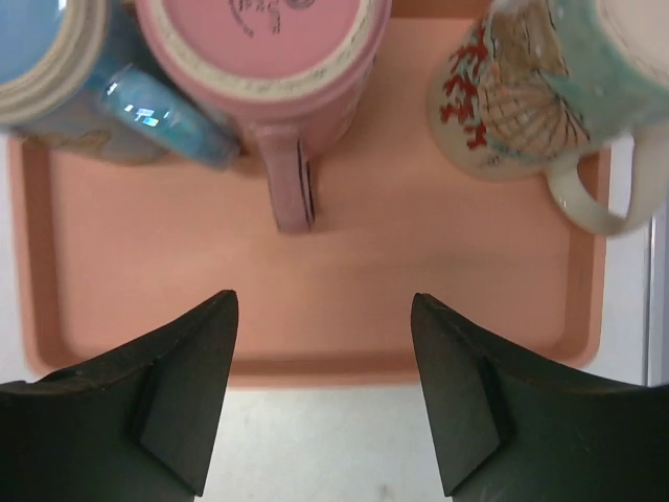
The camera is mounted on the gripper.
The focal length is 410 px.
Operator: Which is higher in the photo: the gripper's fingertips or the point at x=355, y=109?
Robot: the point at x=355, y=109
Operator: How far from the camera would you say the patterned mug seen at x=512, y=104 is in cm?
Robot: 16.7
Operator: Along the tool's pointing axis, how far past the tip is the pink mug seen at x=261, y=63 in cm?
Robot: 4.7
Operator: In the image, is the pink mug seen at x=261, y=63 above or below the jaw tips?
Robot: above
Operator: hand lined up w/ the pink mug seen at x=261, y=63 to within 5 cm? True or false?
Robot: false
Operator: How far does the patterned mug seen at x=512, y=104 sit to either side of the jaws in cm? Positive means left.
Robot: -7.7
